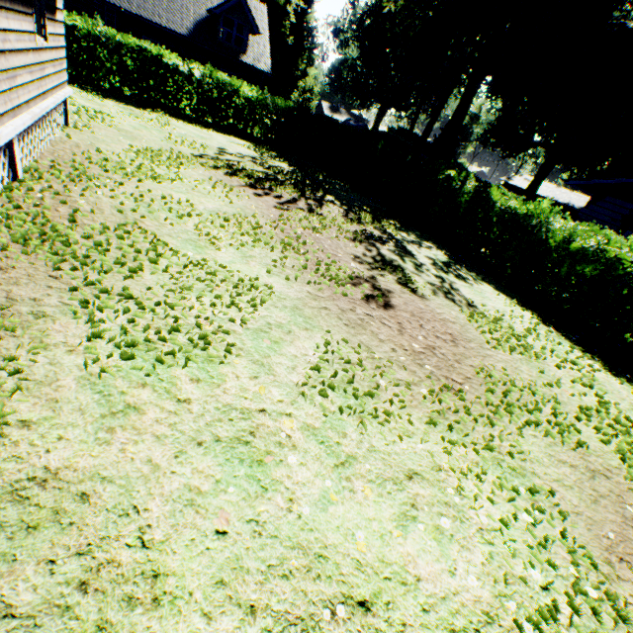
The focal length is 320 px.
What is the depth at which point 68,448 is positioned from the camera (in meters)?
2.27

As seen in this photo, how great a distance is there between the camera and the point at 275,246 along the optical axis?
6230mm

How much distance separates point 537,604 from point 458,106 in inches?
2019

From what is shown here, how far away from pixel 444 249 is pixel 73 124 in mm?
12039

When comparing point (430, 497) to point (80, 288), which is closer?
point (430, 497)

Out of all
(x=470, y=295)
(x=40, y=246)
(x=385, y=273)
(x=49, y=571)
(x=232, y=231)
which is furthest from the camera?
(x=470, y=295)

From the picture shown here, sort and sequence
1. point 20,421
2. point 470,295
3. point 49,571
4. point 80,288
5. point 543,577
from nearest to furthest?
point 49,571 < point 20,421 < point 543,577 < point 80,288 < point 470,295

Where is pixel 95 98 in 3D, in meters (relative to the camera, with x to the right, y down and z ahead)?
(-8.83, -8.72, 12.65)

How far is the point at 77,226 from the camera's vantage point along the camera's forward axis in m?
4.64

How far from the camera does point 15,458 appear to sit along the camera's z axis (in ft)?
6.97

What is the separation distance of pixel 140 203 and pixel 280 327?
3958mm

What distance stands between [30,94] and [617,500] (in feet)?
34.3

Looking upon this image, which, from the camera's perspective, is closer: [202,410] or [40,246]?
[202,410]

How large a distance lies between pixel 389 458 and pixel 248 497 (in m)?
1.47

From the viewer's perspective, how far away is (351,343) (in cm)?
456

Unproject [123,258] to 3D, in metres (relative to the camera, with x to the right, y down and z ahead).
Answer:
(-2.68, -0.80, 4.39)

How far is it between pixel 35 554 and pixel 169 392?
131 centimetres

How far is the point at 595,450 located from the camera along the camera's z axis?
165 inches

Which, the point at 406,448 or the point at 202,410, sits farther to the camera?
the point at 406,448

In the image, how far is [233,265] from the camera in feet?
17.5

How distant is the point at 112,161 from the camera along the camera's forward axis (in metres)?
7.51

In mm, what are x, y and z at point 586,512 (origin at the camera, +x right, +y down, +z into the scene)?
(2811, 2048, 3301)

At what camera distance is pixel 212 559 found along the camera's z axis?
204 cm
